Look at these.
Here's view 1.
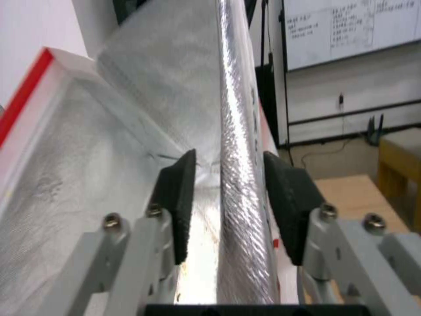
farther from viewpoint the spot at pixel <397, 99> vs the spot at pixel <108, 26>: The spot at pixel <397, 99>
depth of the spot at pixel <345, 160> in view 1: 223 cm
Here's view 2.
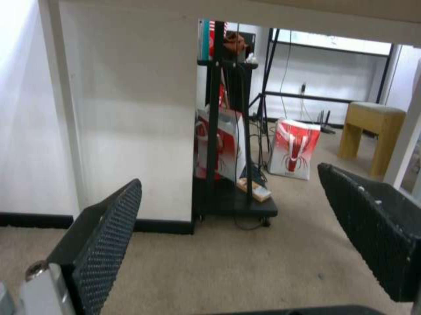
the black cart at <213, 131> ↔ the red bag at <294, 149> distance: 74 cm
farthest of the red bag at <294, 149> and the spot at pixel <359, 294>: The red bag at <294, 149>
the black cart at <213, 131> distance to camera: 96 cm
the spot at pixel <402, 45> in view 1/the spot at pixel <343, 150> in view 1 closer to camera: The spot at pixel <402, 45> in view 1
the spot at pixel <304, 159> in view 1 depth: 244 cm
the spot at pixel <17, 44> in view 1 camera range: 75 cm
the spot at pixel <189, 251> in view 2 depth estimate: 87 cm
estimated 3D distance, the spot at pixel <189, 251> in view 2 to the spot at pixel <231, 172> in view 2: 39 cm
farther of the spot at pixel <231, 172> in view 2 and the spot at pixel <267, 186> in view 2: The spot at pixel <267, 186> in view 2
